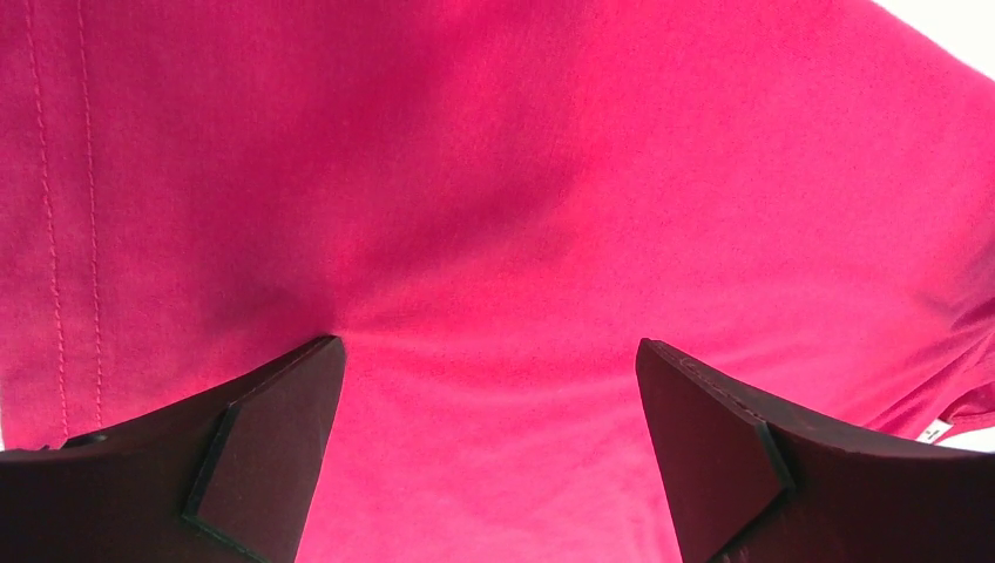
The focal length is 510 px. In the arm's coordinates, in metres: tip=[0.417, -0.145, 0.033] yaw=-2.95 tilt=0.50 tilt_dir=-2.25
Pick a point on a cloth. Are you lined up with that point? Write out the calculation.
Cloth: pixel (492, 187)
Spot straight below the gripper: (464, 310)
Gap right in the image: about 0.010 m
Gap up in the image: about 0.040 m
Image right, in the arm's axes = (cos(yaw), sin(yaw)) = (cos(-2.95), sin(-2.95)) = (-0.982, -0.190)
Image up, in the arm's axes = (-sin(yaw), cos(yaw)) = (0.190, -0.982)
Move = gap right * image right + gap up * image up = 0.010 * (-0.982, -0.190) + 0.040 * (0.190, -0.982) = (-0.002, -0.041) m
New position = tip + move = (0.417, -0.145) + (-0.002, -0.041) = (0.415, -0.186) m
Length of the move = sqrt((-0.002)^2 + (-0.041)^2) = 0.041 m
Lined up (within 0.02 m)? 0.041 >= 0.02, so no
